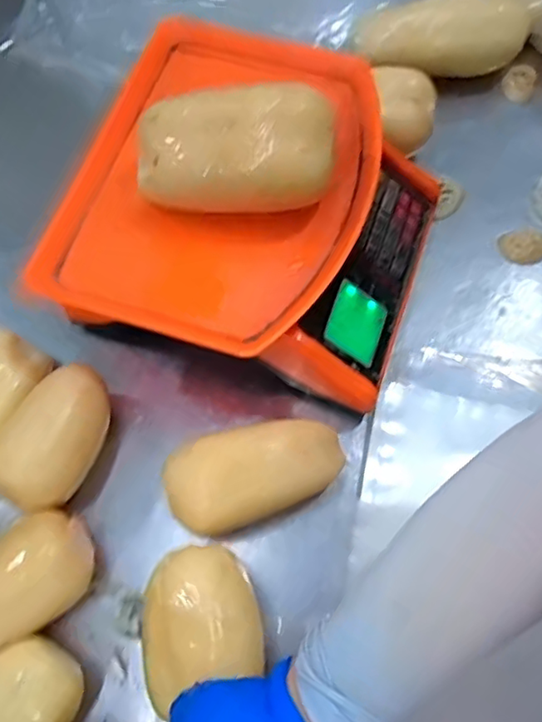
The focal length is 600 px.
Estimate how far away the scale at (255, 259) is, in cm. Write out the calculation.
Edges: (87, 148), (421, 254)
Actual size ≈ 30.2 cm
Apparent size = sqrt((421 - 87)^2 + (254 - 148)^2) = 350 px
Distance from the camera = focal length * actual size / apparent size = 600 * 30.2 / 350 = 51.8 cm
